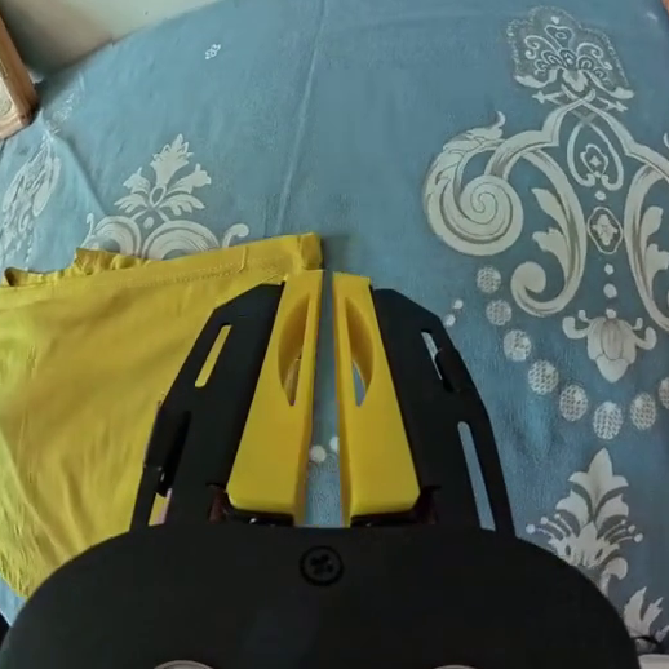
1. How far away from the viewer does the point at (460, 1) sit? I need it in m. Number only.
0.257
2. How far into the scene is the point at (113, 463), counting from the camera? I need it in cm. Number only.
27.6
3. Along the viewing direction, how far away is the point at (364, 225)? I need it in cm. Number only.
25.4
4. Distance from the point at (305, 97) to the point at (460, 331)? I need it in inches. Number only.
10.0
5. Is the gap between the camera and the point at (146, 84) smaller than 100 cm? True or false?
True
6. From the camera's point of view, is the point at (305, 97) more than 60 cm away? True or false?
False
